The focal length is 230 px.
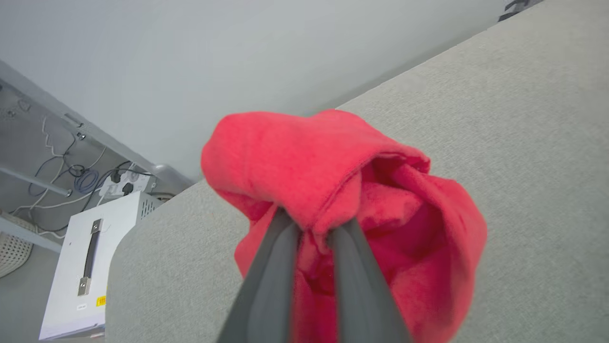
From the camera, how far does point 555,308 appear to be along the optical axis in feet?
0.652

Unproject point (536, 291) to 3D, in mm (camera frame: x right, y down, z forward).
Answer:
(223, 122, 208)

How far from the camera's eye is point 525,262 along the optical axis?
220 millimetres

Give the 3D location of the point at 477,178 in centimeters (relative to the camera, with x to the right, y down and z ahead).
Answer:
(20.7, 1.6, 27.0)

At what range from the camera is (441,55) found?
419 millimetres

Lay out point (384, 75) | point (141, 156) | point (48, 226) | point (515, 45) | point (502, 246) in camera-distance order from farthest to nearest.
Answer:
point (48, 226)
point (384, 75)
point (141, 156)
point (515, 45)
point (502, 246)

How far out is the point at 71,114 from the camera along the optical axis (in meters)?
0.411

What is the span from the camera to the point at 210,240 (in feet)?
1.042

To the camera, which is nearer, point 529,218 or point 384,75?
point 529,218

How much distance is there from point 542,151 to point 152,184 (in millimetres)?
1074

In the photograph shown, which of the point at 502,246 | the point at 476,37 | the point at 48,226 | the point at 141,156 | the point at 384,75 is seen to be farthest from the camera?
the point at 48,226

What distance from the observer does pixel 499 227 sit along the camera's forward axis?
0.785 feet

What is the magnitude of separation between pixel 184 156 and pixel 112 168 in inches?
26.16

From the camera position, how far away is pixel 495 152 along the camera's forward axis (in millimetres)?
280

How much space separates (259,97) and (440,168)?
1.373 feet

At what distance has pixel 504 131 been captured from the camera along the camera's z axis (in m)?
0.292

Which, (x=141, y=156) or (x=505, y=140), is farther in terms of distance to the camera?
(x=141, y=156)

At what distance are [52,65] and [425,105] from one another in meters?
0.587

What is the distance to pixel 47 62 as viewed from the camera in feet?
1.108

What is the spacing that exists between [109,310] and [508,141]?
23.42 inches

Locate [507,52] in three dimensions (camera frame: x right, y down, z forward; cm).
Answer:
(34.2, -18.7, 37.0)

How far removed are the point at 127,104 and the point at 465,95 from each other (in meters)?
0.592

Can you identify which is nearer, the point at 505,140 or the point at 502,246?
the point at 502,246
